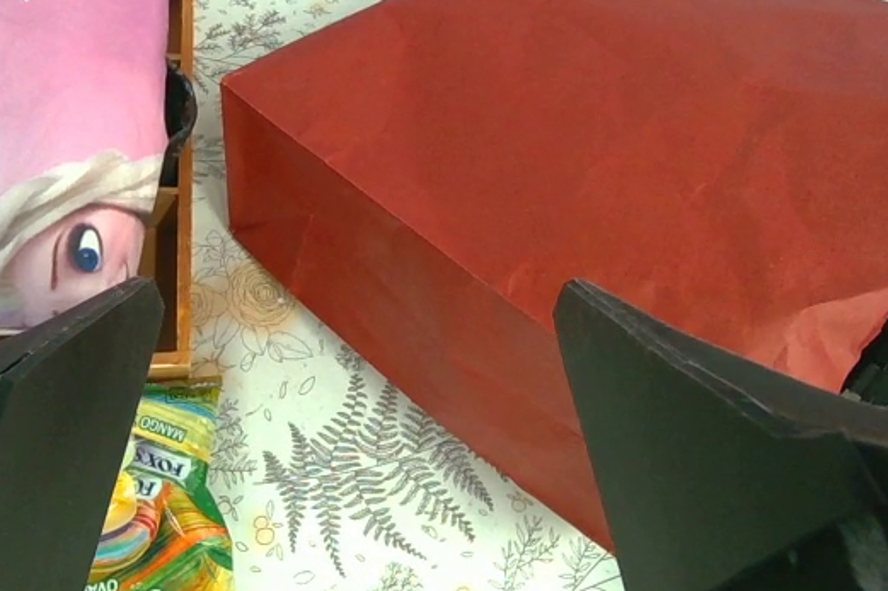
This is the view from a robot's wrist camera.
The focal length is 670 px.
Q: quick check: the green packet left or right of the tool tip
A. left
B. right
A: A
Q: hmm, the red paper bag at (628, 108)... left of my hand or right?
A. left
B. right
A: B
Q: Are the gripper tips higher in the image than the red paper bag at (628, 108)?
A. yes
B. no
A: B
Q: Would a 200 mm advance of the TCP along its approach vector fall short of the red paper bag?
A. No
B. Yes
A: A
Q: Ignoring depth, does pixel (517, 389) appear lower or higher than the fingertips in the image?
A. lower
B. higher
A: A
